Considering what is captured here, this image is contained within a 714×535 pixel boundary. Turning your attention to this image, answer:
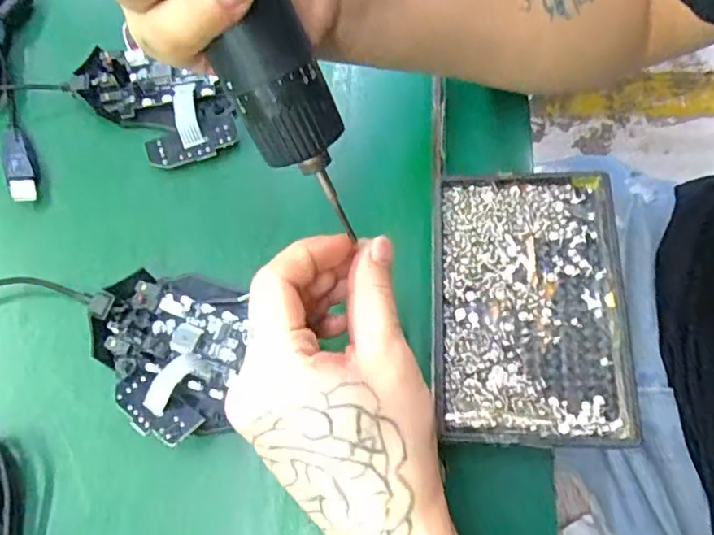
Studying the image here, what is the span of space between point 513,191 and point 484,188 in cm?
1.6

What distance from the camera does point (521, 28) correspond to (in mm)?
287

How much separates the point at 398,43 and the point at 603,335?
0.169 meters

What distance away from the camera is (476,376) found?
28.3 cm

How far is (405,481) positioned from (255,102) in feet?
0.458

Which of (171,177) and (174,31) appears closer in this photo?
(174,31)

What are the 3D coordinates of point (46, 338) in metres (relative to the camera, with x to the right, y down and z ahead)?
(-0.172, 0.039, 0.326)

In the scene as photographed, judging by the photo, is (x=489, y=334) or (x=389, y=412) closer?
(x=389, y=412)

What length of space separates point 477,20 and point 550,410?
185 millimetres

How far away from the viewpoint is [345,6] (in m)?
0.232

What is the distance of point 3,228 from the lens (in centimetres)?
33.9

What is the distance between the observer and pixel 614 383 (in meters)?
0.276

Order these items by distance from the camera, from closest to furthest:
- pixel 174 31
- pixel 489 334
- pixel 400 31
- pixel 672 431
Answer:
pixel 174 31, pixel 400 31, pixel 489 334, pixel 672 431

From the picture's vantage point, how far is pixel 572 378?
280 mm

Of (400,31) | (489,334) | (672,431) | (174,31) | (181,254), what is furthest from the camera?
(672,431)

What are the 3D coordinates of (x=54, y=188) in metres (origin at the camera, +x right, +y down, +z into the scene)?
(-0.180, -0.047, 0.351)

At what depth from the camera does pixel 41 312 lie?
0.329 meters

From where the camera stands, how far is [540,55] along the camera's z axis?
30.8 cm

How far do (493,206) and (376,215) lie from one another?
0.299ft

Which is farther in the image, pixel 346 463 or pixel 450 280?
pixel 450 280

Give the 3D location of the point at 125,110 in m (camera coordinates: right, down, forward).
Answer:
(-0.142, -0.096, 0.360)

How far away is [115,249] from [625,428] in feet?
0.924

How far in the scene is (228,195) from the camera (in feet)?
1.135
